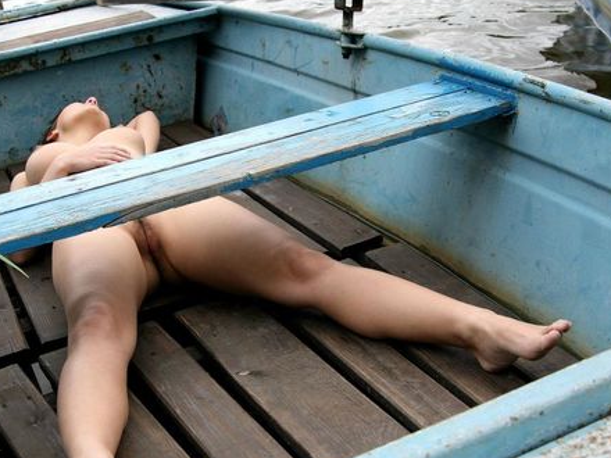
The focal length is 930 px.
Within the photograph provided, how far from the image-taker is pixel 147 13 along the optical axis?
400cm

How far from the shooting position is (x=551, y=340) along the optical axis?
5.98 ft

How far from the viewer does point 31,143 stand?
3765mm

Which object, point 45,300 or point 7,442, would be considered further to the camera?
point 45,300

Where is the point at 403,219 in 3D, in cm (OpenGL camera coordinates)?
(30, 3, -283)

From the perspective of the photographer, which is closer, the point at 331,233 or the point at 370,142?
the point at 370,142

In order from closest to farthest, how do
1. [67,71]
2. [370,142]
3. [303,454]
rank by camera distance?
1. [303,454]
2. [370,142]
3. [67,71]

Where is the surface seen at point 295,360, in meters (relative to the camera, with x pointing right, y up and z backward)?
(-0.02, -0.31, -2.19)

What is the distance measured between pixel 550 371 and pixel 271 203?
125 centimetres

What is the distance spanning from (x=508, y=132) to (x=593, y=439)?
1.40 metres

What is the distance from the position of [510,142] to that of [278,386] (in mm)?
900

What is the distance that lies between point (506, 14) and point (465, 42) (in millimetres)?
779

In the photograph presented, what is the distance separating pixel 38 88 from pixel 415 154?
1727mm

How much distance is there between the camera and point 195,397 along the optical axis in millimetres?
2101

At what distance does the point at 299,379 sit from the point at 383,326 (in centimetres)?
23

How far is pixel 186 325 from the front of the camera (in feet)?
7.76

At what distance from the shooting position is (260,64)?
358 centimetres

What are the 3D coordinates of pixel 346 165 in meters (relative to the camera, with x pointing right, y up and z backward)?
(0.13, 0.21, -3.06)

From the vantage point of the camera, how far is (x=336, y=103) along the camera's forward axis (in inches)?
124

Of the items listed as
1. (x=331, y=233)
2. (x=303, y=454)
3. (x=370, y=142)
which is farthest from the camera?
(x=331, y=233)

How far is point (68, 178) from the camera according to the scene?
2.19 meters

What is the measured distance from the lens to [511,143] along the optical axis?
2434mm

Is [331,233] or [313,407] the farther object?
[331,233]
